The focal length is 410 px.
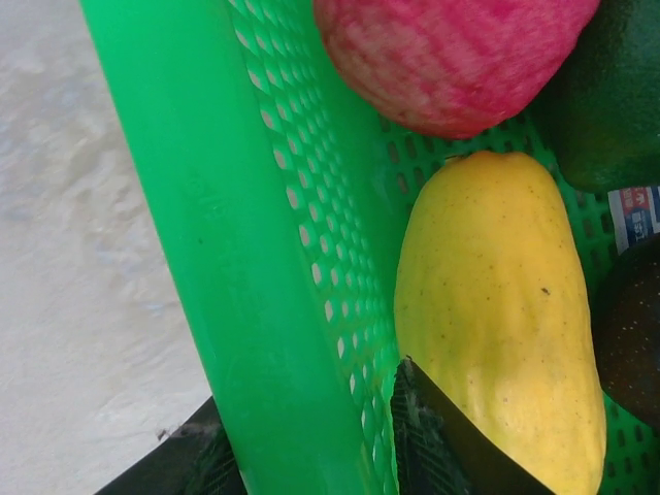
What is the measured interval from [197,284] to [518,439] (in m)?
0.086

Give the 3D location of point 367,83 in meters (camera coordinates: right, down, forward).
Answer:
(0.011, -0.043, 0.108)

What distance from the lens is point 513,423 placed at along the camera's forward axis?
98mm

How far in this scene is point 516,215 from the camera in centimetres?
11.0

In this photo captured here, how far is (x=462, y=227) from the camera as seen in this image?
4.39 inches

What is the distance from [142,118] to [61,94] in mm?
123

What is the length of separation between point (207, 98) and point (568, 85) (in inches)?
4.08

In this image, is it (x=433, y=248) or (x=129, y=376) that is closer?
(x=433, y=248)

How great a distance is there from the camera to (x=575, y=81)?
111 millimetres

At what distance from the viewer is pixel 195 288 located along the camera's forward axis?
0.202 feet

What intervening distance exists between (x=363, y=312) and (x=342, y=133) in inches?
2.48

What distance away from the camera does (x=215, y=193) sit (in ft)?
0.200

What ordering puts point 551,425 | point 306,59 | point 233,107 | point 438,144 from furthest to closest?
point 438,144, point 306,59, point 551,425, point 233,107

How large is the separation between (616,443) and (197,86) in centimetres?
18.4

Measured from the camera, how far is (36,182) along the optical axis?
15.6 cm

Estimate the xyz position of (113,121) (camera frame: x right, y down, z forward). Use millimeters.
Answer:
(-81, -47, 152)

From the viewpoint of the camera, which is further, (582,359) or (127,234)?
(127,234)

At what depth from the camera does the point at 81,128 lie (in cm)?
15.3

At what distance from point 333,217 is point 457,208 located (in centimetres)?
3.7

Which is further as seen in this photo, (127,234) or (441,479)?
(127,234)

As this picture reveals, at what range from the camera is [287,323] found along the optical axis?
62 millimetres

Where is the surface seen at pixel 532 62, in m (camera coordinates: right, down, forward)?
(0.048, -0.043, 0.095)

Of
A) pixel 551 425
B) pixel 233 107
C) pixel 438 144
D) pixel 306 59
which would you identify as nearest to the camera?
pixel 233 107
